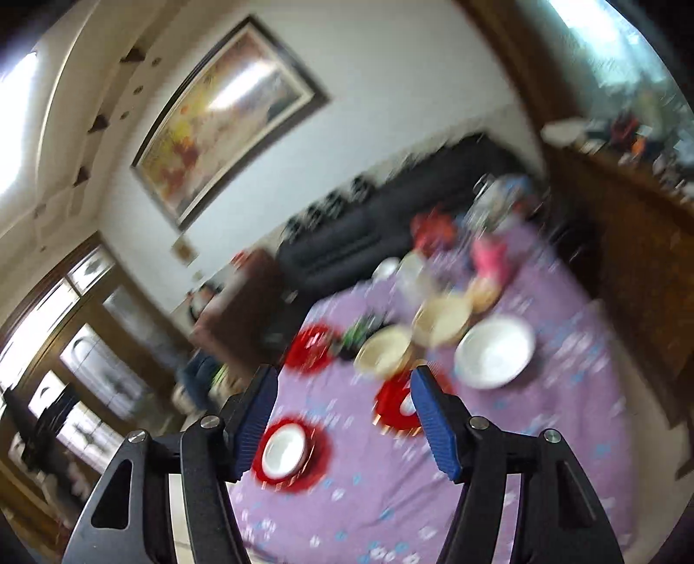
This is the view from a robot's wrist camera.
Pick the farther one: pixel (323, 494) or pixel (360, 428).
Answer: pixel (360, 428)
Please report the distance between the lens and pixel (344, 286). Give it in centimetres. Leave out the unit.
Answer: 185.4
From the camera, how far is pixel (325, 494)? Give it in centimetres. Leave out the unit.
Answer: 43.9
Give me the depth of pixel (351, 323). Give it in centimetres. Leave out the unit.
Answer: 85.2
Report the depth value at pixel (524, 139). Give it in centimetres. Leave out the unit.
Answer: 126.2
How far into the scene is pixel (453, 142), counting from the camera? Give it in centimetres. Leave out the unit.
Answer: 140.8
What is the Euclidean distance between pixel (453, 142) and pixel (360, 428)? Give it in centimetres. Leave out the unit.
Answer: 170.9
